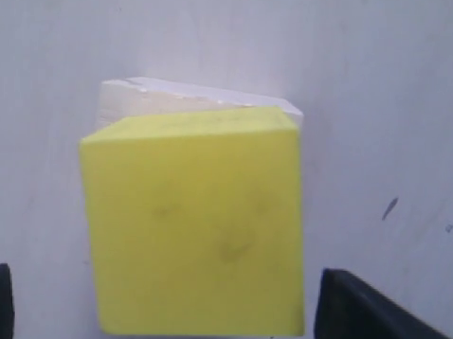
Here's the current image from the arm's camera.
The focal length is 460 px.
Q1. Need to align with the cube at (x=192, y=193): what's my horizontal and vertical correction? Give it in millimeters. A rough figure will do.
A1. right by 6; up by 24

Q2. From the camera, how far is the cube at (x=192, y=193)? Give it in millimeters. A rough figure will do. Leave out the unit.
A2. 123

